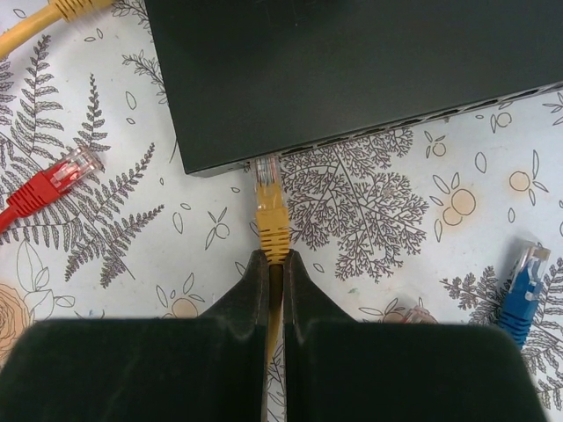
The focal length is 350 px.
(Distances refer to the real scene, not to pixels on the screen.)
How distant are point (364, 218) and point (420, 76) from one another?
60 millimetres

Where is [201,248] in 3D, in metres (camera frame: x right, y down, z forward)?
(-0.036, 0.015, 0.157)

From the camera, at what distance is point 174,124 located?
129 millimetres

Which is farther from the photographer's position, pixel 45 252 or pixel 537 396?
pixel 45 252

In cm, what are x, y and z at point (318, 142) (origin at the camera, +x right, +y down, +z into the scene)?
(1.3, -2.6, 12.5)

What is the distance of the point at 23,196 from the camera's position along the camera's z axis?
15.4cm

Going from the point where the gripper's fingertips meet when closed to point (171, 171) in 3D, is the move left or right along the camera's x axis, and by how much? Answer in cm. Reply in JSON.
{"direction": "left", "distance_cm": 4.9}

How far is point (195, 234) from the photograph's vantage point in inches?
6.18

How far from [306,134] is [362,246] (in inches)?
2.23

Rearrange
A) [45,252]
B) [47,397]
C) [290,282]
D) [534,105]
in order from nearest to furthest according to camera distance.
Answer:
[47,397]
[290,282]
[534,105]
[45,252]

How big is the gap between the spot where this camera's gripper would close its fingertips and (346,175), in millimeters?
46

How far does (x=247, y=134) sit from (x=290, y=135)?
0.02 m

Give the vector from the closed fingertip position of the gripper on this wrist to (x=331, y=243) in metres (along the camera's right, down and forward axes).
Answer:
(0.023, -0.006, 0.002)

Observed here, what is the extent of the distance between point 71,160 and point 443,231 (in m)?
0.17

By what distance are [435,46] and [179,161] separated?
4.39 inches

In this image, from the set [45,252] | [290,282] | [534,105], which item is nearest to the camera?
[290,282]

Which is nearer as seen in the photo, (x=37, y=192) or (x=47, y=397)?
(x=47, y=397)

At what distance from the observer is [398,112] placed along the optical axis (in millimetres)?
121

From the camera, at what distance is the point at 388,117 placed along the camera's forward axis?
121 mm

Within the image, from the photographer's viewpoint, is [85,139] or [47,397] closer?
[47,397]

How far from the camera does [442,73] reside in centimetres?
11.9

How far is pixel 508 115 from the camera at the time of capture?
14.2 centimetres

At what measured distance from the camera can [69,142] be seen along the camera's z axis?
0.526 feet

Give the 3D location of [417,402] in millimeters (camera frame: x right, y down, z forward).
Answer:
(12, 17, 30)

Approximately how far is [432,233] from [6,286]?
202mm

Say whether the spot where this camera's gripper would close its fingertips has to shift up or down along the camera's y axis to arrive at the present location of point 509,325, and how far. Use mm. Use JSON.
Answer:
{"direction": "down", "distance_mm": 25}

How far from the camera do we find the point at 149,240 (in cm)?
15.9
